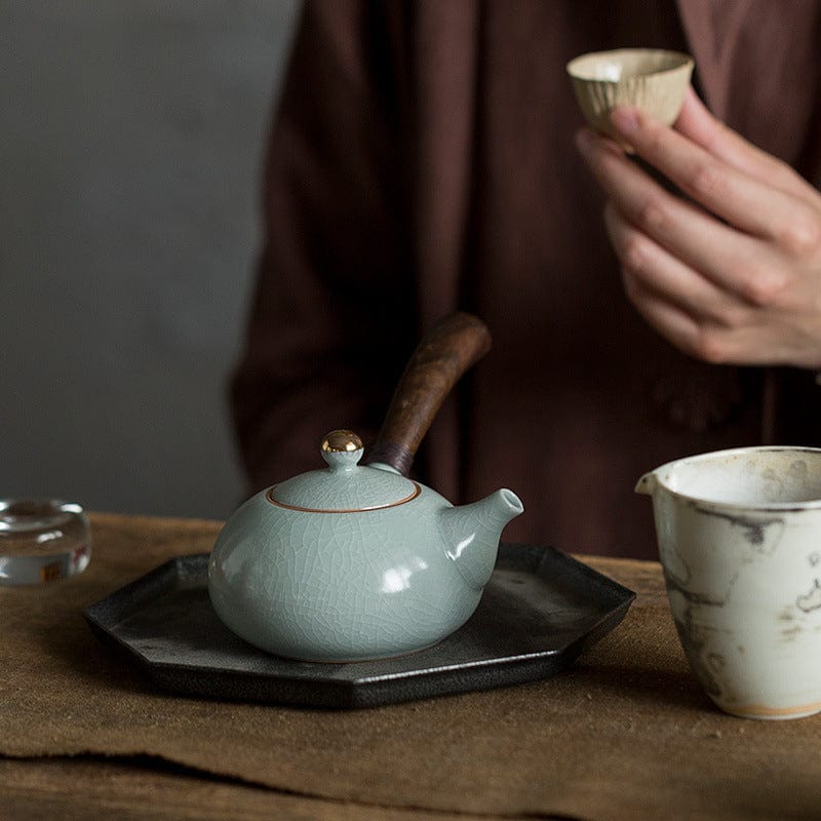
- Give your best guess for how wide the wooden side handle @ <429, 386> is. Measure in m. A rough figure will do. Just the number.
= 0.02
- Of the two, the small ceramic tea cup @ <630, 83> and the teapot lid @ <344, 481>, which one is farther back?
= small ceramic tea cup
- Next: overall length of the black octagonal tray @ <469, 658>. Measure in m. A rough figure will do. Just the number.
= 0.20
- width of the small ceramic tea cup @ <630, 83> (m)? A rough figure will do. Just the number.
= 0.05
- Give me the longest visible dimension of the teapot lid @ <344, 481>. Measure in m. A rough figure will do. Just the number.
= 0.06
